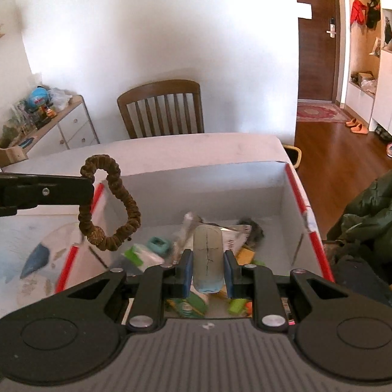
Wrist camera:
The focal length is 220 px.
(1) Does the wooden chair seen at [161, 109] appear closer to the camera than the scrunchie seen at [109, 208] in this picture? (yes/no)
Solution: No
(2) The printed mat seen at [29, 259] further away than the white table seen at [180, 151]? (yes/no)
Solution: No
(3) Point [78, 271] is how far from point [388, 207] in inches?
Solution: 27.4
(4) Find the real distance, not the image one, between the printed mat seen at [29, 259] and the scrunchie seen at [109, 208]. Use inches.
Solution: 9.8
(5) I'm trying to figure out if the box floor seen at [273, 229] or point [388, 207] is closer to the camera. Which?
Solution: box floor seen at [273, 229]
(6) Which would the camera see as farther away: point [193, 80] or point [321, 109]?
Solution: point [321, 109]
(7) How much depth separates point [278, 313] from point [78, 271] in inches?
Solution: 7.1
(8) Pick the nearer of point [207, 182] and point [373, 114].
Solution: point [207, 182]
